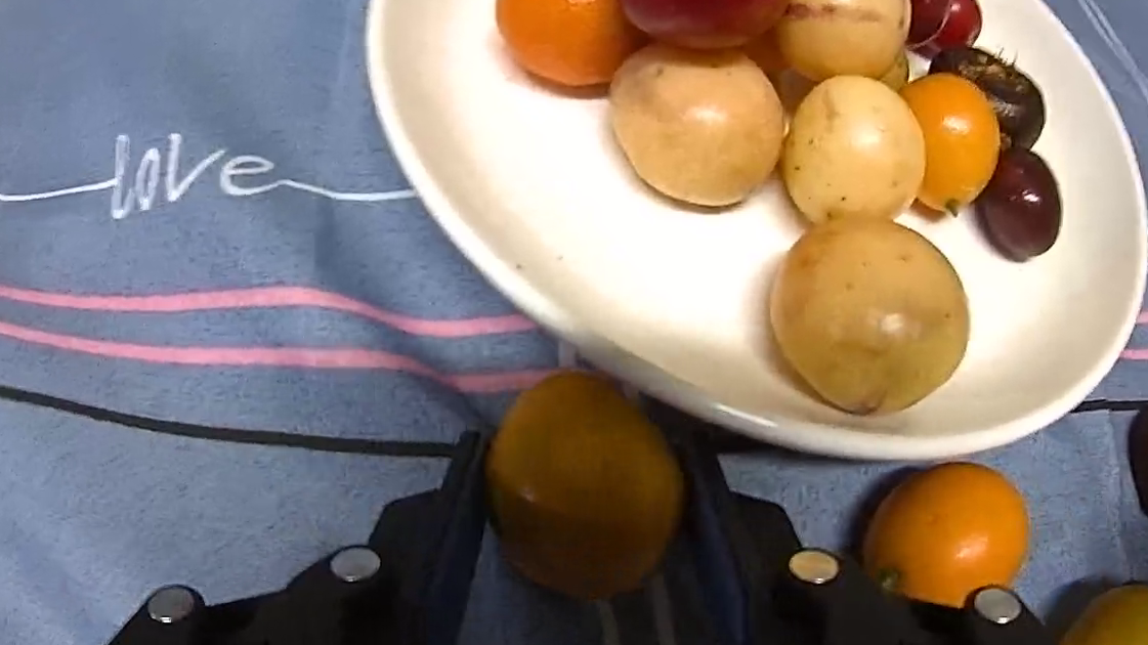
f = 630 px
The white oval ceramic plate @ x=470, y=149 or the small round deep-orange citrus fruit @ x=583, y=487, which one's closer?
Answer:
The small round deep-orange citrus fruit.
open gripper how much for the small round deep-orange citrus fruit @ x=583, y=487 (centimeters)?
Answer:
Approx. 3.6 centimeters.
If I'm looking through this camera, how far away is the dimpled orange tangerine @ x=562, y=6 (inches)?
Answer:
Approx. 5.8 inches.
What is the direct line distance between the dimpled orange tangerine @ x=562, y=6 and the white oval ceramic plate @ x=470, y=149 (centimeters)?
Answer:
Approx. 4.3 centimeters.
